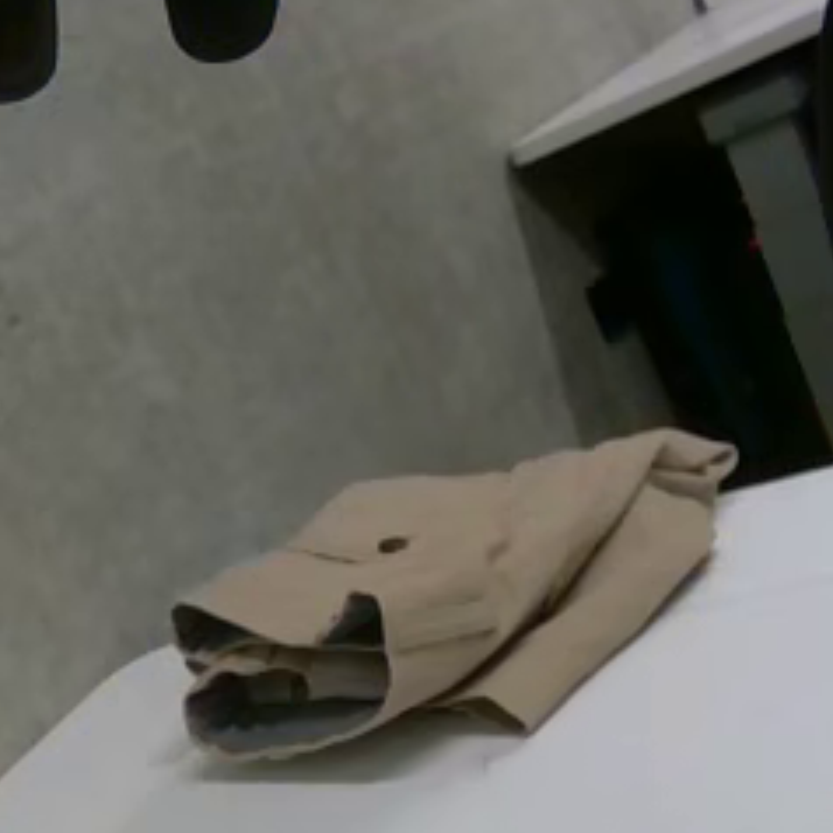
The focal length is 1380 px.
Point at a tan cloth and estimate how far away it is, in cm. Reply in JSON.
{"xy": [481, 593], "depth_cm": 58.4}
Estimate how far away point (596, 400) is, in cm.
176.1
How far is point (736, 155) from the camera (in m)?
1.666
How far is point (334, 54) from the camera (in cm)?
141.4
